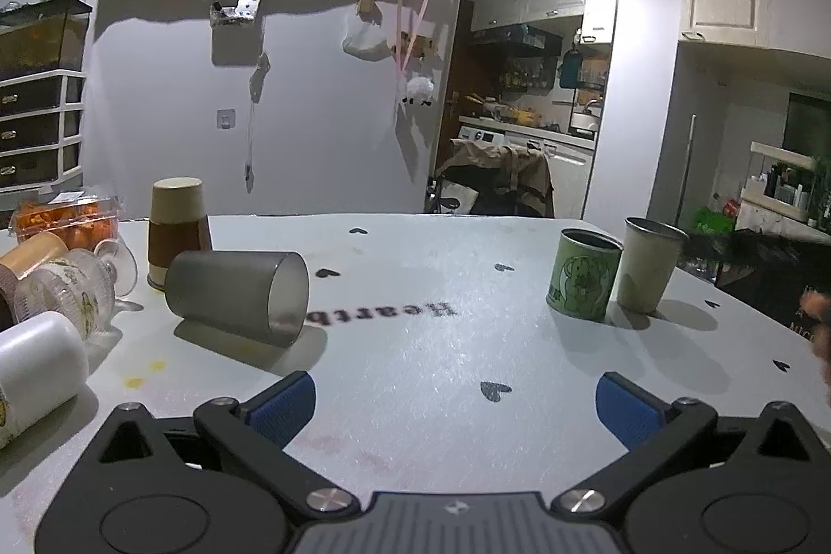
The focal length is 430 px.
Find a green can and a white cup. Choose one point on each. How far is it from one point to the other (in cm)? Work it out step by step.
Green can: at (586, 267), depth ≈ 43.6 cm
White cup: at (652, 246), depth ≈ 45.2 cm
Difference across the image ≈ 9.1 cm
Depth difference = 45.2 − 43.6 = 1.6 cm
Straight-line distance = √(difference across the image² + depth difference²) = √(9.1² + 1.6²) = 9.2 cm
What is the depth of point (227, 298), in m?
0.287
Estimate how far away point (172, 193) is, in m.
0.352
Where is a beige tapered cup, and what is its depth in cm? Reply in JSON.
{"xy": [180, 228], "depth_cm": 36.1}
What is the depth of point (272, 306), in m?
0.303
